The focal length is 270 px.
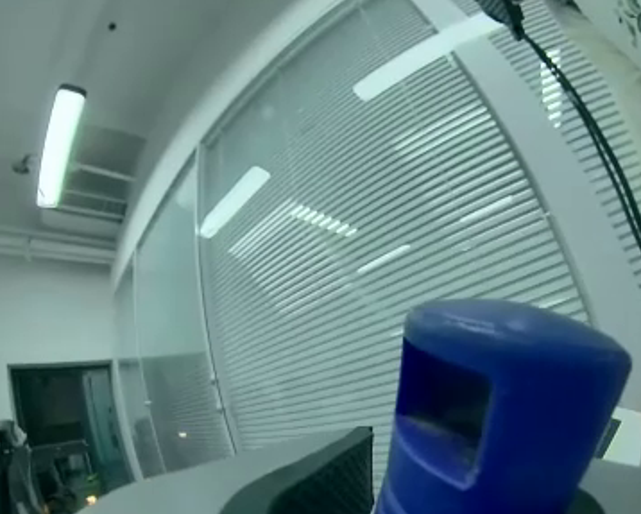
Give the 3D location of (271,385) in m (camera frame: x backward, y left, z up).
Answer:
(-0.914, 0.190, -0.445)

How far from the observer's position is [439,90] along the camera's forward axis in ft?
2.12

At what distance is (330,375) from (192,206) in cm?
129.4

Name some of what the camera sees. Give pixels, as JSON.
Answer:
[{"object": "ribbed blue grip", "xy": [484, 479]}]

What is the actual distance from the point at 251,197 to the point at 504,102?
957 mm

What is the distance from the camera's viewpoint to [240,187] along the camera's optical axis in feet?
4.07

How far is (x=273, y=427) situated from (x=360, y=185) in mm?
870

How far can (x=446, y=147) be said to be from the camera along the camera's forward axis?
60.5 cm

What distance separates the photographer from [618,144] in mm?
318

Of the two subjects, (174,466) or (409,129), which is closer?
(409,129)

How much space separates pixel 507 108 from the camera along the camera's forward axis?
0.49 meters

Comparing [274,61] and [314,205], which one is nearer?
[314,205]

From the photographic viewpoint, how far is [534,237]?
0.43 metres

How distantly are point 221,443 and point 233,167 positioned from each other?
4.192 ft

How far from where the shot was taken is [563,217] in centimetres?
38.8

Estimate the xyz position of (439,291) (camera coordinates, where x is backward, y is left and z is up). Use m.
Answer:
(-0.556, -0.261, -0.073)

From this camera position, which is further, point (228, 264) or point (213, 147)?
point (213, 147)

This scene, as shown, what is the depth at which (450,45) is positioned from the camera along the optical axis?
656 millimetres
